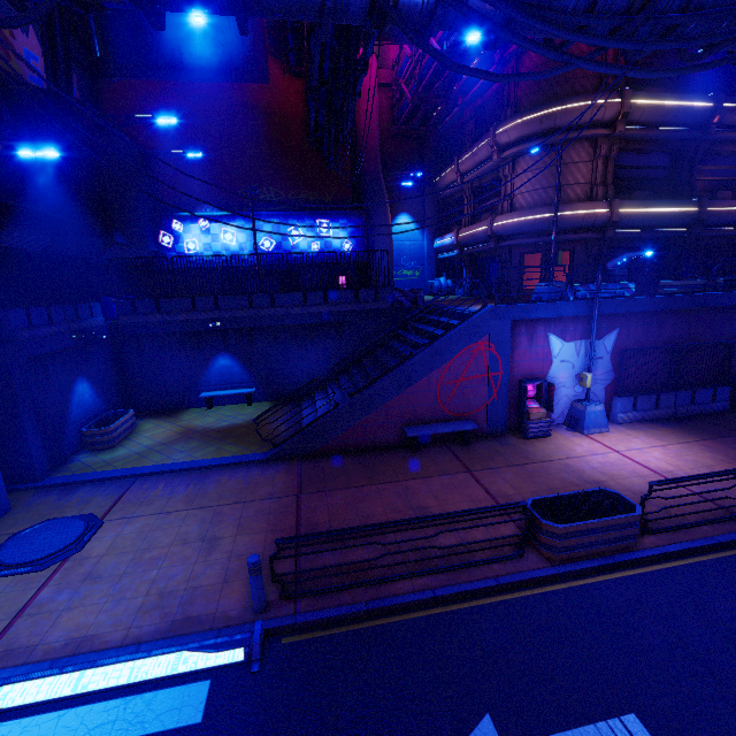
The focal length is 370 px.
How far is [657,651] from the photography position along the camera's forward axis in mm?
5734

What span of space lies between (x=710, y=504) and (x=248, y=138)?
86.3ft

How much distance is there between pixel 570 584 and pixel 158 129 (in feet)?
90.6

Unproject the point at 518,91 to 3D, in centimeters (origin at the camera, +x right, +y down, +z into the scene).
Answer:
(793, -1462, 1945)

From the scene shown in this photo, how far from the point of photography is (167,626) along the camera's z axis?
20.8 feet

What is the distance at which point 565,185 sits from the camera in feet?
61.5

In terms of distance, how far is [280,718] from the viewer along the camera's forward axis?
16.6ft

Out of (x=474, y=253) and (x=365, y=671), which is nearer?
(x=365, y=671)

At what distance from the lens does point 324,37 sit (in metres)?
7.04

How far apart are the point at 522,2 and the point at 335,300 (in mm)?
12550

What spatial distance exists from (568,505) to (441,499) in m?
2.99

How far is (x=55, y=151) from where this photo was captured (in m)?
7.73

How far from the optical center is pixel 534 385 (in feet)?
43.6

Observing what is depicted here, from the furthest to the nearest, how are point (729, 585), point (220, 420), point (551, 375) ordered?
1. point (220, 420)
2. point (551, 375)
3. point (729, 585)

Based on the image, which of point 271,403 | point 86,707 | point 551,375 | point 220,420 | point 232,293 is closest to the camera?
point 86,707

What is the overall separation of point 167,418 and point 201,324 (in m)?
4.45

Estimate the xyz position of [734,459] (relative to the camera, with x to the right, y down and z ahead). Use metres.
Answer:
(10.91, 2.72, 10.96)

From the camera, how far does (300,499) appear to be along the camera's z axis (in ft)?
32.5

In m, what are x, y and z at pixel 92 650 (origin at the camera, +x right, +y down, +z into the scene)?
(-4.46, 4.57, 5.96)

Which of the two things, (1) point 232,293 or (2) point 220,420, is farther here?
(1) point 232,293

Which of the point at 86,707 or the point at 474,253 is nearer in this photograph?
the point at 86,707

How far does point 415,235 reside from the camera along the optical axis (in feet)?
100

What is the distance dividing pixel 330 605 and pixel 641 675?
4.83 metres
